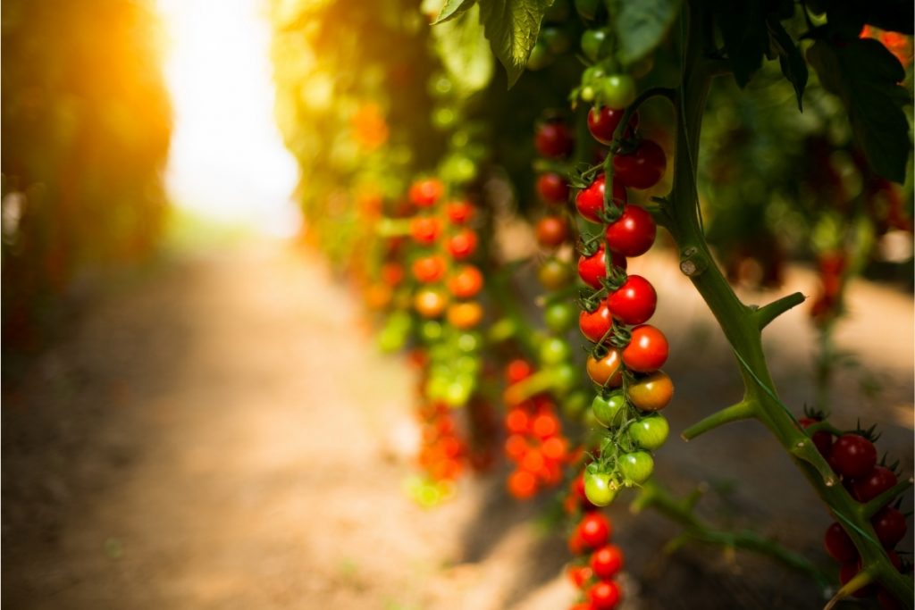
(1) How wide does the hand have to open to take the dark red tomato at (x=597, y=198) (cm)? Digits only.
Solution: 2.7
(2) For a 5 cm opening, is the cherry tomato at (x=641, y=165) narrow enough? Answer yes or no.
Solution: Yes
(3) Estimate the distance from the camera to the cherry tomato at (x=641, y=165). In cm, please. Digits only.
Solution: 46.7
